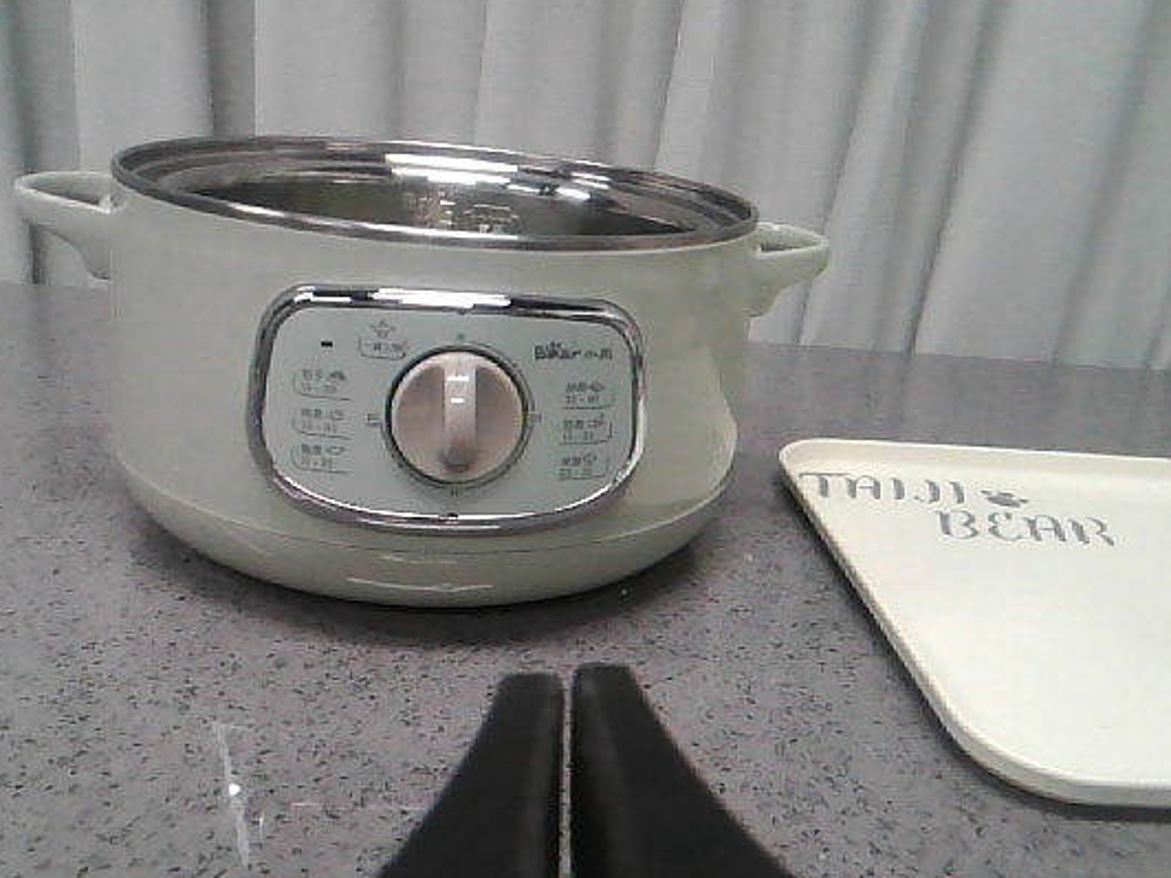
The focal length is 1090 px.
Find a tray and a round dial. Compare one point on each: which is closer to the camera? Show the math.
Tray: at (1079, 604), depth ~ 41.6 cm
Round dial: at (458, 405), depth ~ 30.6 cm
Depths: 30.6 < 41.6
Closer: round dial
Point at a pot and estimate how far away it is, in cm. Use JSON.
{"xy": [423, 372], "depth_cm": 30.8}
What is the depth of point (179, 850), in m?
0.26
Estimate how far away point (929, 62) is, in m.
0.72
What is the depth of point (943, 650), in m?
0.37
